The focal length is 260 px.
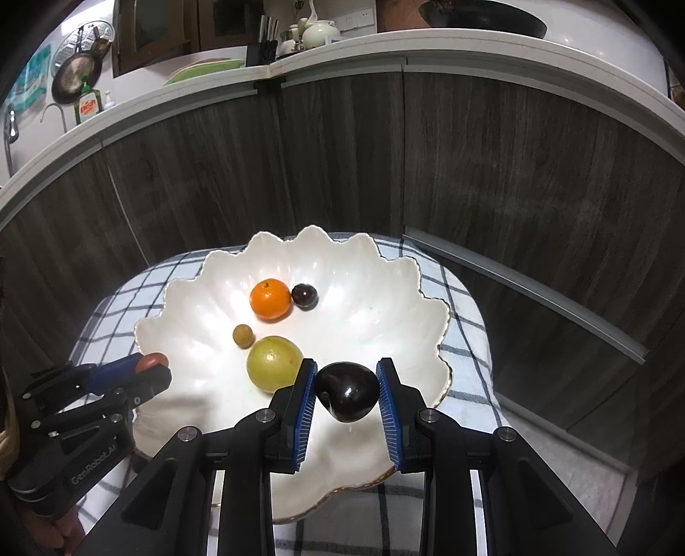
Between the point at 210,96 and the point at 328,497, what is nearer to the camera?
the point at 328,497

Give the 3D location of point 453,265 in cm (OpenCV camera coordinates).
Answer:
(20.9, -5.7, 48.2)

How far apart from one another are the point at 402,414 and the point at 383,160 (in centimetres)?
48.2

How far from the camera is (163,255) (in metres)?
0.517

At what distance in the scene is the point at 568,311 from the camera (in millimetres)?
338

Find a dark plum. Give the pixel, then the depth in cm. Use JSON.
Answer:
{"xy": [348, 391], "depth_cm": 10.2}

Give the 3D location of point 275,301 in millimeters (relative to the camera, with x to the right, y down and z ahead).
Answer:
(-73, 7, 265)

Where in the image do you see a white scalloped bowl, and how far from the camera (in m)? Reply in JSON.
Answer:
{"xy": [364, 299], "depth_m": 0.271}

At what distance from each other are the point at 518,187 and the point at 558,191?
6.6 cm

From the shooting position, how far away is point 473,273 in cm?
45.7

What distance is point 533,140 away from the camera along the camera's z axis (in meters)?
0.250

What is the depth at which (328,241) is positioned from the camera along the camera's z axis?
0.944 feet

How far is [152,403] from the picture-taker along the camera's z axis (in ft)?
0.546

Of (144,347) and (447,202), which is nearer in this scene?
(144,347)

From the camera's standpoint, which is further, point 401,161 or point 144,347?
point 401,161

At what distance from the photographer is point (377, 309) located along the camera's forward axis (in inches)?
10.22

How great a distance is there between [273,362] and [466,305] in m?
0.219

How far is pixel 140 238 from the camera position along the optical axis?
452 mm

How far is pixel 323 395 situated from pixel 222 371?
17.4 centimetres
